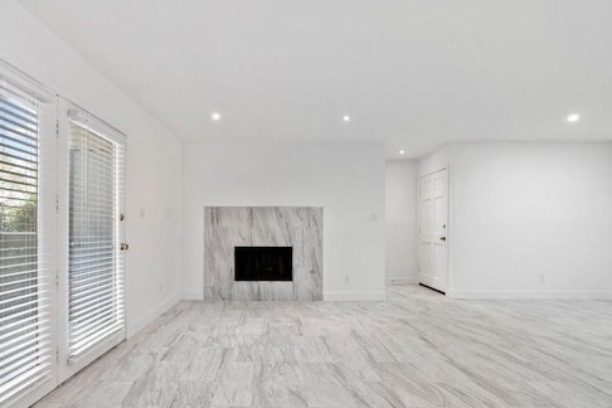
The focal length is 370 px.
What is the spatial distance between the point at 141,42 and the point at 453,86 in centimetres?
294

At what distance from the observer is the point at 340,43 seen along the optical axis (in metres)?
2.91

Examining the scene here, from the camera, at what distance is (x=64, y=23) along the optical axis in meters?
2.52

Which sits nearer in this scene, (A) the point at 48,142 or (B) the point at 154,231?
(A) the point at 48,142

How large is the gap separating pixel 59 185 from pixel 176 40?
1.40 m

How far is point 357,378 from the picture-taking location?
2.85 meters

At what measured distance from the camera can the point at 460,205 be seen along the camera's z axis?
6453mm

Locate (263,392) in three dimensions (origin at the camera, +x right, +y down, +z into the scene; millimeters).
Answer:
(-305, 1346, 2537)

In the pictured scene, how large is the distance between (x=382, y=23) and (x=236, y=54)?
45.9 inches

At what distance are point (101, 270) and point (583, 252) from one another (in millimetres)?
7337

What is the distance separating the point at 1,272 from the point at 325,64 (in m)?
2.82

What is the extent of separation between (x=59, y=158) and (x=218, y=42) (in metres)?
1.47

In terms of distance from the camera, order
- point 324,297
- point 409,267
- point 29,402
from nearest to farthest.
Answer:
point 29,402 → point 324,297 → point 409,267

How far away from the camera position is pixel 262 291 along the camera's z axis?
5.92 meters

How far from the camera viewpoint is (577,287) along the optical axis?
21.2 feet

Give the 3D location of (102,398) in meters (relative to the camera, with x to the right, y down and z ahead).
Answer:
(-1.40, 1.34, 2.37)

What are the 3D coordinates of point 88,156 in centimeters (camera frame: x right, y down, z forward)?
(-188, -41, 309)

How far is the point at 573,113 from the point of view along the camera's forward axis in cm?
496

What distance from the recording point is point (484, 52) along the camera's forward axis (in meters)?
3.13

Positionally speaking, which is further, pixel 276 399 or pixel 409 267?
pixel 409 267

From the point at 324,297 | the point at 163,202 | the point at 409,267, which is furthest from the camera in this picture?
the point at 409,267

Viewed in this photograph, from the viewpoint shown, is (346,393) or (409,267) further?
(409,267)

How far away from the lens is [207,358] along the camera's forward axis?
3190 millimetres
